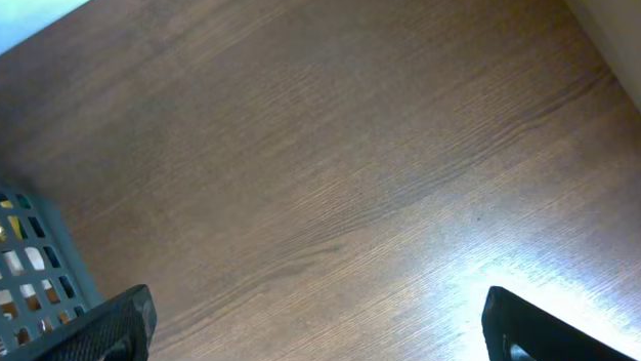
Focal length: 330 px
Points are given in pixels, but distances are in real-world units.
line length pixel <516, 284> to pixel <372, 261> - 0.163 metres
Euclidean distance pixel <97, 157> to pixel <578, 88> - 0.574 metres
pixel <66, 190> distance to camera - 0.400 metres
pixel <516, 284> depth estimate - 0.371 metres
